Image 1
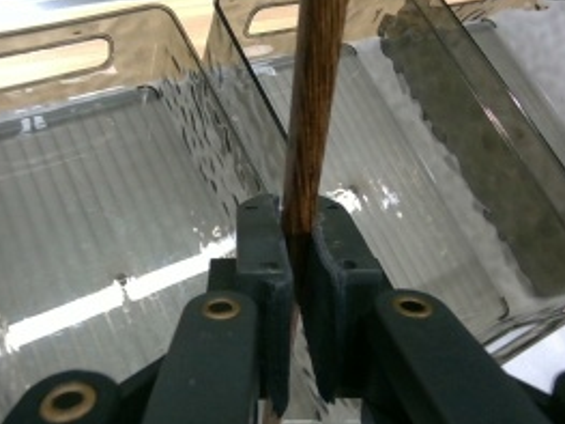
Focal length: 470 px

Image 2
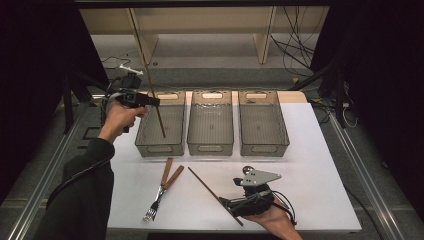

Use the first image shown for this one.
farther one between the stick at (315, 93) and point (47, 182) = point (47, 182)
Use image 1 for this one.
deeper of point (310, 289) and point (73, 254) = point (73, 254)
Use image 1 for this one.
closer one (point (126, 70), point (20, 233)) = point (20, 233)
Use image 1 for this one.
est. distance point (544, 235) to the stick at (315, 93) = 29.0 centimetres
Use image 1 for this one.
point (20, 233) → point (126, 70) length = 12.5 centimetres
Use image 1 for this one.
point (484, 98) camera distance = 33.5 centimetres
